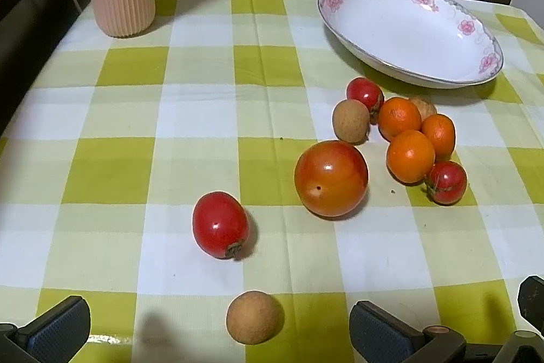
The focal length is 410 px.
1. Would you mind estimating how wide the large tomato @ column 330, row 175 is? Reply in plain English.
It's about 0.043 m across.
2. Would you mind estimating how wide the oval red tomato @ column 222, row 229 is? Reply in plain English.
It's about 0.029 m across.
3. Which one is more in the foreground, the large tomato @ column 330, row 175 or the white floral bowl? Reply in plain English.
Pretty sure it's the large tomato.
